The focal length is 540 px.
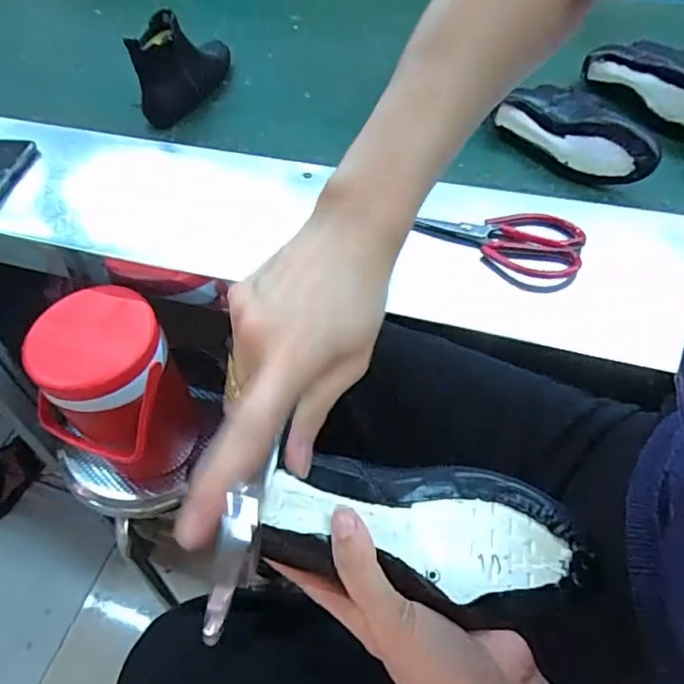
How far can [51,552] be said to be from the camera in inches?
44.64

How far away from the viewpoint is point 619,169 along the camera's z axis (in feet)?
2.248

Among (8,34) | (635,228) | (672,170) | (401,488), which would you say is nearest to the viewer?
(401,488)

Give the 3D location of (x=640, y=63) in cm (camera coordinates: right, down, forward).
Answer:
(42.4, -39.6, 77.3)

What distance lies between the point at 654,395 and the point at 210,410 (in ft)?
2.138

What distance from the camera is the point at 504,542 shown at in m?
0.300

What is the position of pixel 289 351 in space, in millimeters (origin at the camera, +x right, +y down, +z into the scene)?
(-23, 4, 229)

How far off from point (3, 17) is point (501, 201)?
1.286m

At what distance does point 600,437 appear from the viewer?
46.4 centimetres

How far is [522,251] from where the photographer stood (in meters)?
0.600

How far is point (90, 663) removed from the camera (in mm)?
1023

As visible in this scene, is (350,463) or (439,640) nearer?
(439,640)

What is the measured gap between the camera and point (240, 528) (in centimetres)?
19.6

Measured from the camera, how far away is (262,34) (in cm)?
104.6

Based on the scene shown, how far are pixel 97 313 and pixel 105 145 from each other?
0.975ft

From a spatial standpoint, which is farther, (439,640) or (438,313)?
(438,313)

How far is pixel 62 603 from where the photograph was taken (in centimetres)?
107.9

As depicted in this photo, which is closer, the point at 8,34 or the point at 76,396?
the point at 76,396

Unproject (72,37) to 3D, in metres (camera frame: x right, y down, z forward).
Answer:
(-0.599, -0.676, 1.147)

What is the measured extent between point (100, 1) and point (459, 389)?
1256 millimetres

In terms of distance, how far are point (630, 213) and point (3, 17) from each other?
1421mm

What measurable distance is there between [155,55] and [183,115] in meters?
0.092

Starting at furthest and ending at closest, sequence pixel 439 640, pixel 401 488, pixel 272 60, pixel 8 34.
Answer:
pixel 8 34, pixel 272 60, pixel 401 488, pixel 439 640
